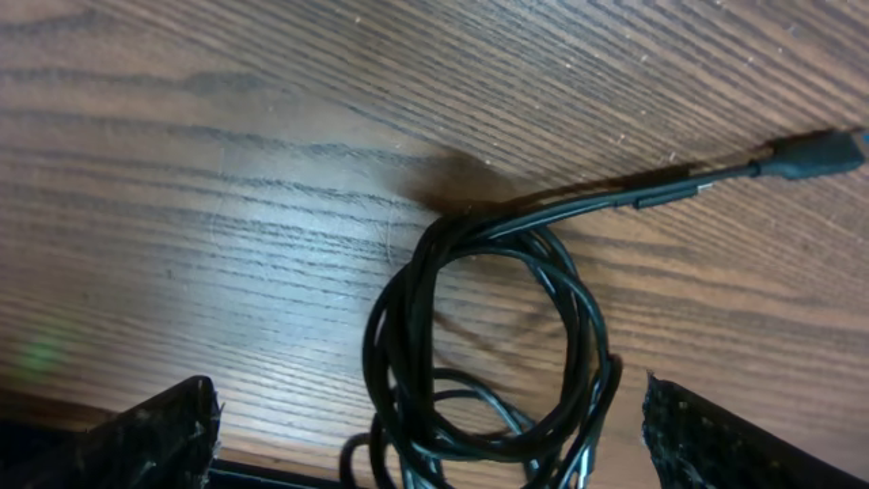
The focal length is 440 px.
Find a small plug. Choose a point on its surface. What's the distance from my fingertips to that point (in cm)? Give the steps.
Where the fingertips would meet: pixel (431, 401), depth ≈ 9.5 cm
Small plug: pixel (828, 151), depth ≈ 15.8 cm
Ahead = object depth − fingertip depth = 15.8 − 9.5 = 6.3 cm
Right of the fingertips ≈ 14.3 cm
Down from the fingertips ≈ -6.8 cm
Distance = √(ahead² + right² + down²) = √(6.3² + 14.3² + (-6.8)²) = 17.0 cm
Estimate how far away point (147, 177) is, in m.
0.157
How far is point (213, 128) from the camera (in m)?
0.150
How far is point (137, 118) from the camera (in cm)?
14.7
